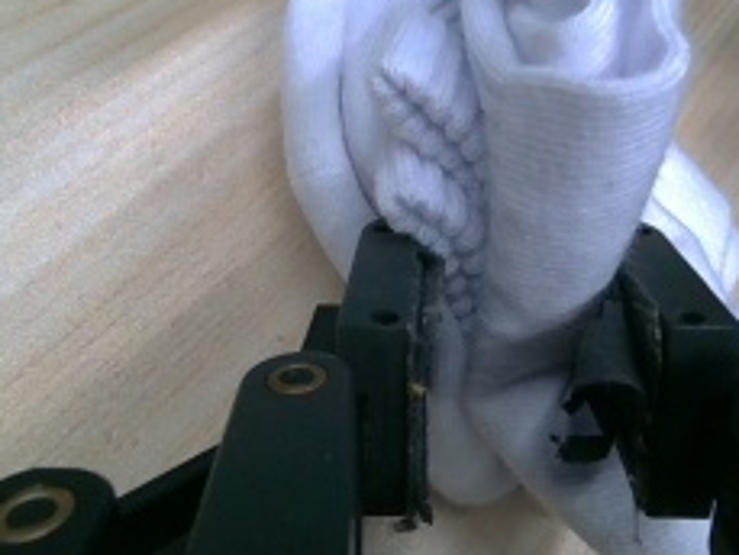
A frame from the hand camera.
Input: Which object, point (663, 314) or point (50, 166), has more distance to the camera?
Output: point (50, 166)
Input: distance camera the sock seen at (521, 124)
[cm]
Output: 7
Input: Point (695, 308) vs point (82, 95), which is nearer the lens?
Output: point (695, 308)
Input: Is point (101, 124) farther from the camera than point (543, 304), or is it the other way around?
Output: point (101, 124)
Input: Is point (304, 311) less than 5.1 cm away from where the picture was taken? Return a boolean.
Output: false
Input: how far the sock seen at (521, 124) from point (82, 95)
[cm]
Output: 8
